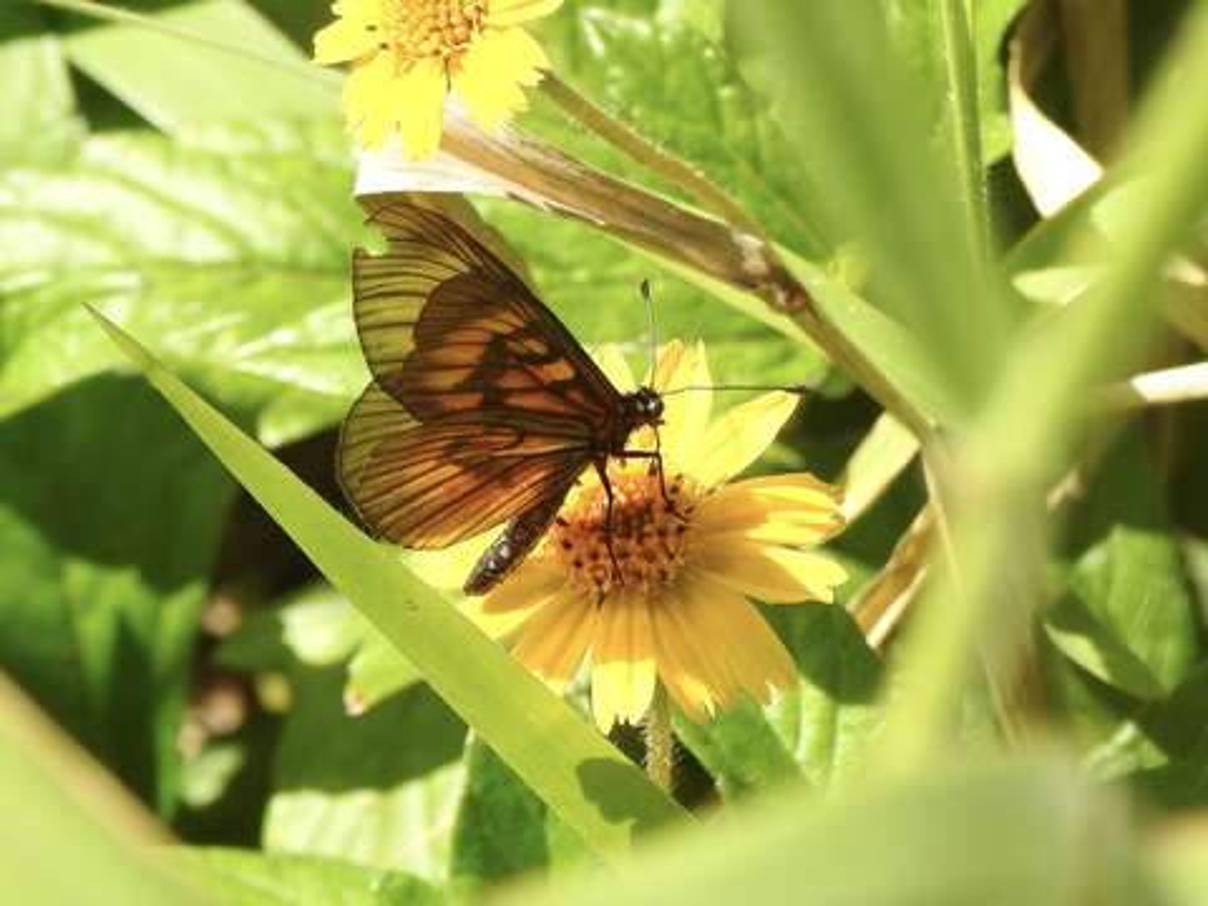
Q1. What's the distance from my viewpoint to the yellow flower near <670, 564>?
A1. approx. 7.2 inches

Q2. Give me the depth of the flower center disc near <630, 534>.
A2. approx. 7.2 inches

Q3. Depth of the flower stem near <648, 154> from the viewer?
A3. approx. 7.8 inches

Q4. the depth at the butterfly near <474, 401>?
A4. approx. 7.3 inches

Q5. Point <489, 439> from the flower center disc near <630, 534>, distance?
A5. approx. 0.4 inches

